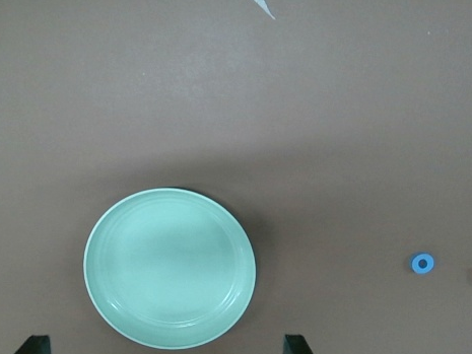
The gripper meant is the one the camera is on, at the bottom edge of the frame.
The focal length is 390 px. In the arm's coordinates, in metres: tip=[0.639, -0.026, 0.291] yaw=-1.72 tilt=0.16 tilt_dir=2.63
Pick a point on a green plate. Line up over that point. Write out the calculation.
Green plate: at (171, 261)
Going straight down, the gripper lands at: (198, 186)
Error right in the image ≈ -0.035 m
Error up in the image ≈ -0.090 m
Image right, in the arm's axes = (cos(yaw), sin(yaw)) = (cos(-1.72), sin(-1.72)) = (-0.149, -0.989)
Image up, in the arm's axes = (-sin(yaw), cos(yaw)) = (0.989, -0.149)
Move = error right * image right + error up * image up = -0.035 * (-0.149, -0.989) + (-0.090) * (0.989, -0.149) = (-0.084, 0.048) m
Goal = tip + move = (0.639, -0.026) + (-0.084, 0.048) = (0.555, 0.022) m
Length of the move = sqrt((-0.084)^2 + 0.048^2) = 0.097 m
Lined up before moving (within 0.02 m)? 0.097 >= 0.02, so no
